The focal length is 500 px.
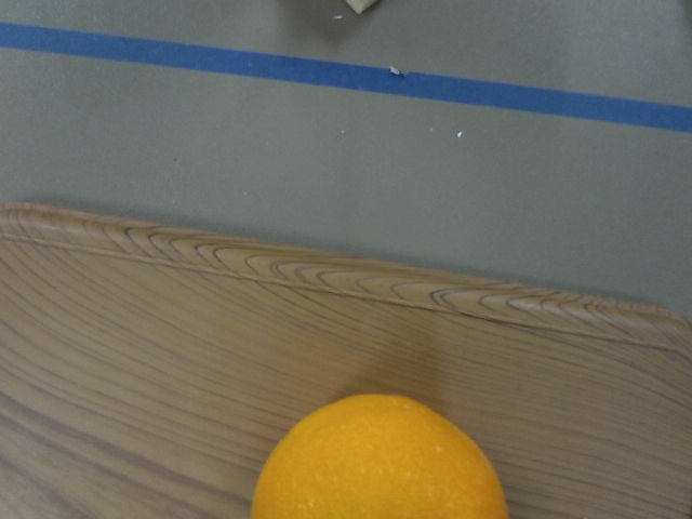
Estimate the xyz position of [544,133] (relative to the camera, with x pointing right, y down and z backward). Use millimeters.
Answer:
(79, -51, -201)

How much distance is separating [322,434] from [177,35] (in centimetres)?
16.5

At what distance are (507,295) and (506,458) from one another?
0.194ft

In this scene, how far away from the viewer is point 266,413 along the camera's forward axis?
0.602 ft

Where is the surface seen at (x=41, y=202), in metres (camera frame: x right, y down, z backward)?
(-0.123, -0.024, -0.202)

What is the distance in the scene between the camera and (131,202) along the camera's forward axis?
0.201 metres

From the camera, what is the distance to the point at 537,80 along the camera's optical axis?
0.201 meters

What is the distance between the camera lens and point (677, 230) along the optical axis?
19.9 cm

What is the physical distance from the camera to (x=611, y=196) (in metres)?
0.200

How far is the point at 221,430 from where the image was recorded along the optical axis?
183 millimetres

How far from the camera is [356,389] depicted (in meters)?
0.183

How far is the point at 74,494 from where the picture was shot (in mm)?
183

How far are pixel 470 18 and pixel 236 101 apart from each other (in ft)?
0.329

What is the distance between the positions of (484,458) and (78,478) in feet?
0.476

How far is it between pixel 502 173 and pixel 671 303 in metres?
0.085

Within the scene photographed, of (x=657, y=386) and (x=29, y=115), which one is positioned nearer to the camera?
(x=657, y=386)

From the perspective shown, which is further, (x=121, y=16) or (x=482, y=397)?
(x=121, y=16)

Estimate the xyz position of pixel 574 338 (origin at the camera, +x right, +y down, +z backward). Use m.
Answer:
(0.084, 0.028, -0.183)

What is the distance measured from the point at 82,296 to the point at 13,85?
0.095 meters

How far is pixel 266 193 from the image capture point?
0.201m
